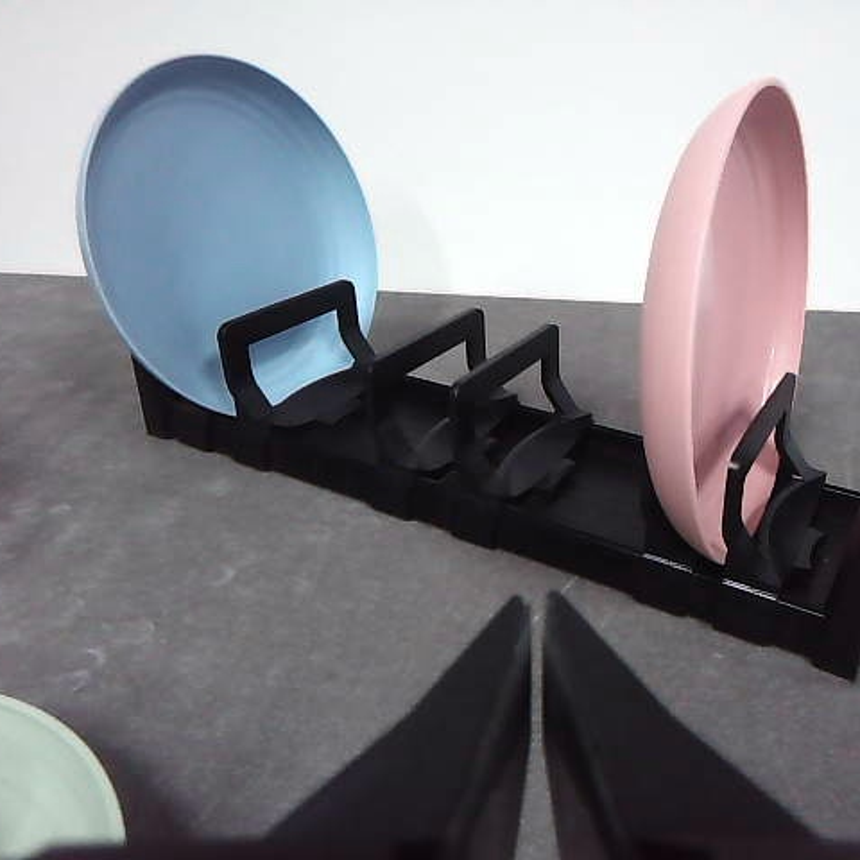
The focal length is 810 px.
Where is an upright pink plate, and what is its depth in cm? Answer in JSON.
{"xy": [724, 312], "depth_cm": 38.6}
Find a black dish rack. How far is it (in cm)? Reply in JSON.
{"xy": [536, 486], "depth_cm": 41.8}
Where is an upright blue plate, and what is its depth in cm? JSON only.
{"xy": [223, 232], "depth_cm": 47.6}
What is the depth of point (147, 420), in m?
0.477
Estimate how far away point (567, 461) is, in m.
0.444
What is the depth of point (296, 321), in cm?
47.3
